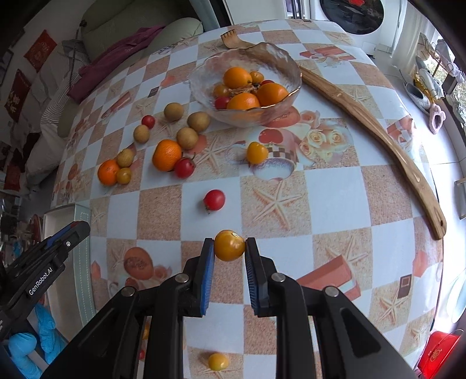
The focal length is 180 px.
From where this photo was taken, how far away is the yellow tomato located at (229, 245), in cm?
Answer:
About 11.3 cm from the camera.
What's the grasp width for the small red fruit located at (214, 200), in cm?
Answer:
Around 2.0 cm, I'd say.
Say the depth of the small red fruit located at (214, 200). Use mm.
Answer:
I'd estimate 166 mm.
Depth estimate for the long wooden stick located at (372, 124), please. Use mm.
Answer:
About 142 mm.
